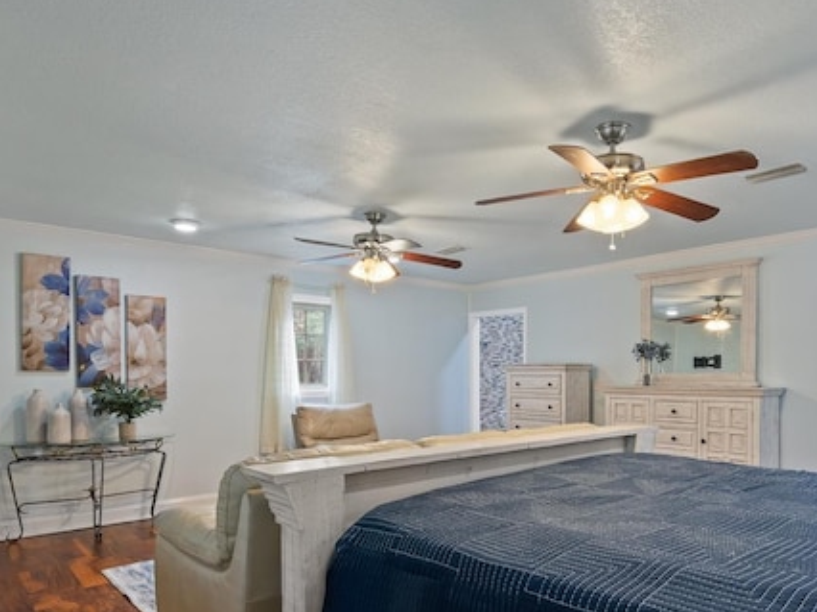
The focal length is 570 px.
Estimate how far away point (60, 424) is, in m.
4.36
